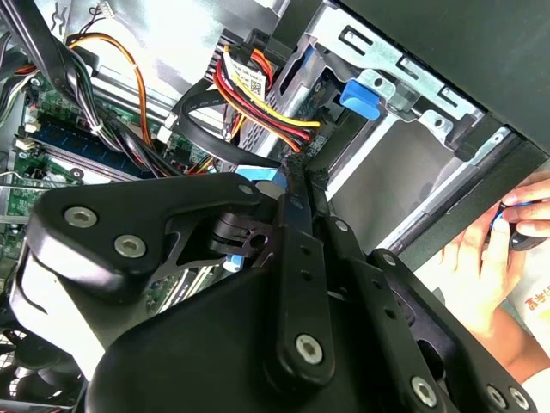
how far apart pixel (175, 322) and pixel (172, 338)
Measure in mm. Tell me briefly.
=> Going straight from pixel (175, 322) to pixel (172, 338) covers 4 millimeters.
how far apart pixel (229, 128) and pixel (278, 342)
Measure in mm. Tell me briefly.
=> Going straight from pixel (229, 128) to pixel (278, 342) covers 190 millimeters.
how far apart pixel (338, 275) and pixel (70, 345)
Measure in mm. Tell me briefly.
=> Going straight from pixel (338, 275) to pixel (70, 345) covers 69 millimeters.
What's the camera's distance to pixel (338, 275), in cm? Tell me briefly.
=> The depth of pixel (338, 275) is 10.1 centimeters.
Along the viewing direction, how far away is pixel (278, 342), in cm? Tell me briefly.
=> Seen from the camera, pixel (278, 342) lies at a depth of 6.2 centimeters.
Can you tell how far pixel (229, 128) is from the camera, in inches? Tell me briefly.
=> The camera sees pixel (229, 128) at a depth of 9.2 inches.
